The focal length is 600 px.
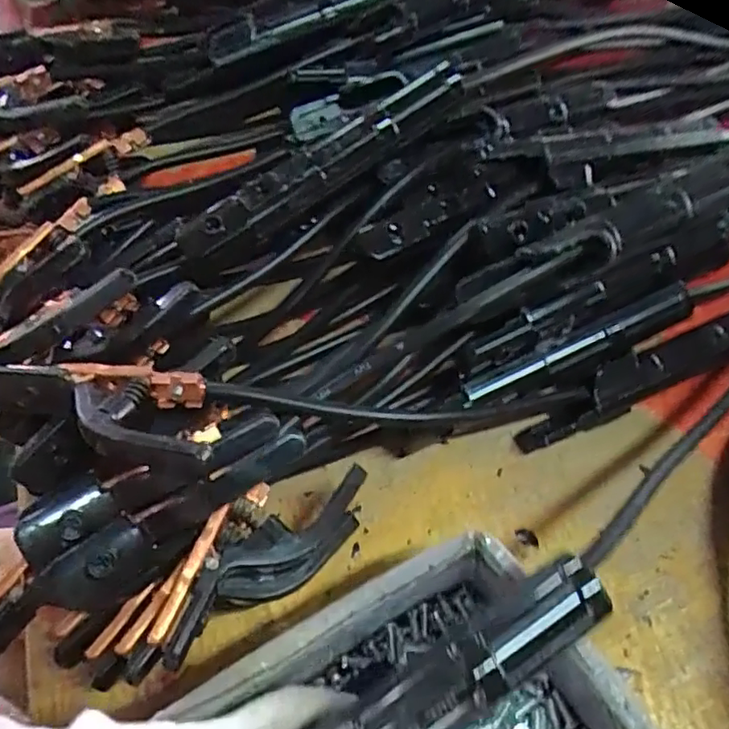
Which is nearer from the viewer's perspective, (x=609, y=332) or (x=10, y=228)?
(x=609, y=332)

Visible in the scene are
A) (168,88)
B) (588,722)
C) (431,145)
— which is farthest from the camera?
(168,88)

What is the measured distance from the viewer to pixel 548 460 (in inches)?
14.29

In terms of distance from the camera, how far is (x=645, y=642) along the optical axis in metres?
0.309

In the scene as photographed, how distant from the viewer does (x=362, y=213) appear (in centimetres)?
38.1

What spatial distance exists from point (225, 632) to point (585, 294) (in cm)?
26.9

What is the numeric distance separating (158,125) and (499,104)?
26.2 centimetres

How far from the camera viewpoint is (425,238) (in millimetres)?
350

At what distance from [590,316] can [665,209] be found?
0.071m

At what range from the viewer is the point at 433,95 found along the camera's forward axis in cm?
35.9

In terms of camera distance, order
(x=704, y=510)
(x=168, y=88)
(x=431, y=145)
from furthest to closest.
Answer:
(x=168, y=88) > (x=431, y=145) > (x=704, y=510)

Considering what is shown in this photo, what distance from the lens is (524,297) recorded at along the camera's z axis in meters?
0.326

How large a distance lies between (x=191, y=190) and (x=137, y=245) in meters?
0.054

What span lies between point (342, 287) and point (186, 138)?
226mm

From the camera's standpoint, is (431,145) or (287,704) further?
(431,145)

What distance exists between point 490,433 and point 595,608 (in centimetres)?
14.5

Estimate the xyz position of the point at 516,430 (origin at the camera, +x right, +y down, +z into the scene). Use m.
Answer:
(0.093, 0.041, 0.369)

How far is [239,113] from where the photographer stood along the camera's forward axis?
18.55 inches

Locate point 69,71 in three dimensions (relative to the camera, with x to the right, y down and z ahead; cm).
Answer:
(-23.1, -22.9, 47.0)

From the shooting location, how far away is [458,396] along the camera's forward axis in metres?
0.339

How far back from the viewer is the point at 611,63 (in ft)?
1.627

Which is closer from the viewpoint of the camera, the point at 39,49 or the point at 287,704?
the point at 287,704

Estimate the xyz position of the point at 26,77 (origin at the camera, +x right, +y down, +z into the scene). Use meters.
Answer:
(-0.256, -0.217, 0.456)
